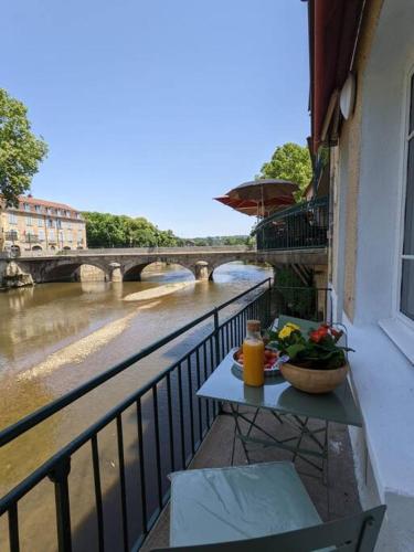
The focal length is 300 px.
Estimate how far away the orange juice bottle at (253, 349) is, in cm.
147.4
